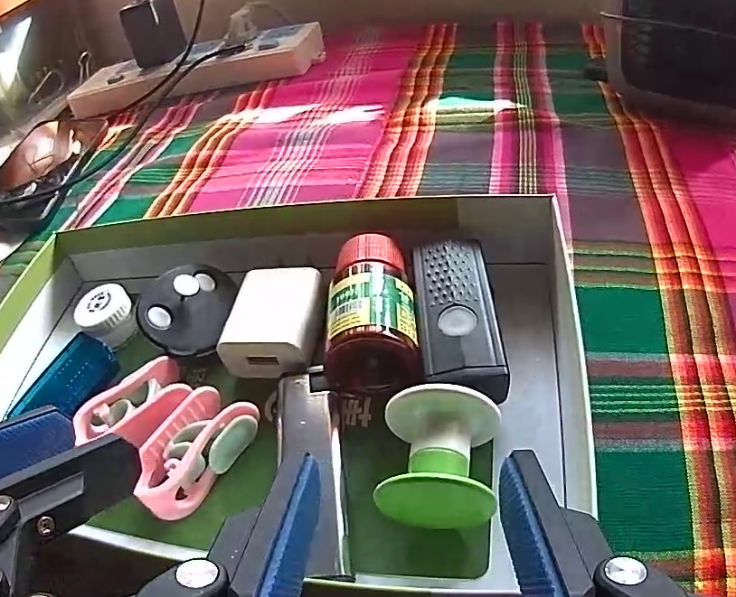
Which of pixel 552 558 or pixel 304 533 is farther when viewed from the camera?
pixel 304 533

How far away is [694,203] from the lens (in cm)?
23.8

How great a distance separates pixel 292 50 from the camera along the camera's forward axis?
1.351 ft

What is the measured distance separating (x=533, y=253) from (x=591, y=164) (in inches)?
3.71

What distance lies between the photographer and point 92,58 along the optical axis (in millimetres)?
635

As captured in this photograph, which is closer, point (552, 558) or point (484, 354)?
point (552, 558)

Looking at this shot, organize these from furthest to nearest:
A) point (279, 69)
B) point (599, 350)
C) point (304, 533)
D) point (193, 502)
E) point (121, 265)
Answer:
1. point (279, 69)
2. point (121, 265)
3. point (599, 350)
4. point (193, 502)
5. point (304, 533)

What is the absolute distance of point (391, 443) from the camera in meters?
0.17

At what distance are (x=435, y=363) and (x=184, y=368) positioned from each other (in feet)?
0.35

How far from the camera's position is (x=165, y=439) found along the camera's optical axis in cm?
17.2

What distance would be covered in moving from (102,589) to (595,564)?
0.16m

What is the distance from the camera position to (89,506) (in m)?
0.12

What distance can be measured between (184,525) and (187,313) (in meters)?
0.08

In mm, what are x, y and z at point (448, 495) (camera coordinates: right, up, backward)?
(20, -49, -132)

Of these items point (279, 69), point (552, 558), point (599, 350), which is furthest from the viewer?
point (279, 69)

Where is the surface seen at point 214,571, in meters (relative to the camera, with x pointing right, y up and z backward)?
(-0.025, -0.042, -0.077)

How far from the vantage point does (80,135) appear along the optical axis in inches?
15.99

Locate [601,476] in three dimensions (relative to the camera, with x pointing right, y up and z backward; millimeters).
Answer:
(71, -54, -154)

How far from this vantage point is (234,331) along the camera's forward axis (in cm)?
19.5

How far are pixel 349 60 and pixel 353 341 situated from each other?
33.8 centimetres

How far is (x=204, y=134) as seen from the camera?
1.190 feet

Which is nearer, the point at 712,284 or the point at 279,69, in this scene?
the point at 712,284

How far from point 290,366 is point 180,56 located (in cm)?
39.8
